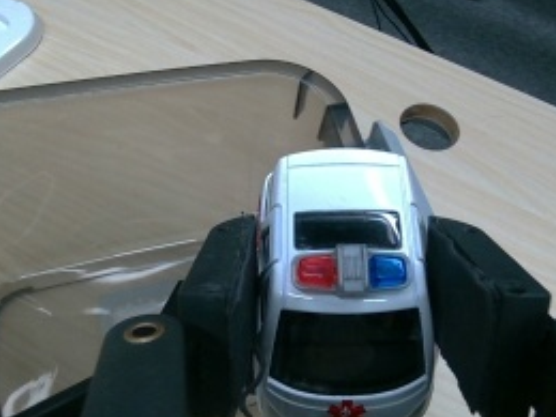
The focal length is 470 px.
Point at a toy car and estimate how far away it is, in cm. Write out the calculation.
Pixel: (345, 319)
Edge pixels: (261, 294), (426, 294)
Apparent size = 426 - 261 = 165 px
Physical size: about 2.9 cm
Distance from the camera = focal length * physical size / apparent size = 470 * 2.9 / 165 = 8.3 cm
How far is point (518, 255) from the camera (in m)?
0.328
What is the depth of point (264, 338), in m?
0.082
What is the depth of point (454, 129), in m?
0.386
